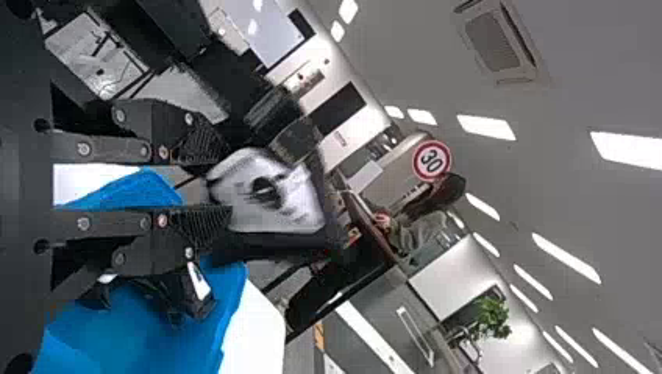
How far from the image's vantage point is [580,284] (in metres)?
4.41

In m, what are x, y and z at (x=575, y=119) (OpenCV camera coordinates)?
(1.920, -0.535, 2.692)

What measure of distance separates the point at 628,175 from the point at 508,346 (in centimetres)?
517.6

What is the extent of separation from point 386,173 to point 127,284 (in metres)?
5.90

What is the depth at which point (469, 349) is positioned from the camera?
6633 mm

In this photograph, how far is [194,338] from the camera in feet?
1.40

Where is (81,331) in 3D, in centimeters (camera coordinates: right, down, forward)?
(-26.5, 15.3, 35.1)

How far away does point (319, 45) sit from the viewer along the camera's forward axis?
6471mm

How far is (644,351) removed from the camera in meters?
4.01

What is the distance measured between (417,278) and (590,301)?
3.43 meters

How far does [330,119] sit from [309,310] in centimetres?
585.2

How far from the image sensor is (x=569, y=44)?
7.563 ft

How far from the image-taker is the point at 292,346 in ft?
7.57

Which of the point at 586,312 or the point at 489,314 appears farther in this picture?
the point at 489,314

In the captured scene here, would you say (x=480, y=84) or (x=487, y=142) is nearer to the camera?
(x=480, y=84)

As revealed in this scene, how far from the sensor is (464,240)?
7.50 m

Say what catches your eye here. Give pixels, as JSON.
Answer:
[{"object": "blurred packet", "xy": [292, 203]}]

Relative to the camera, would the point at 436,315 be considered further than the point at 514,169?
Yes
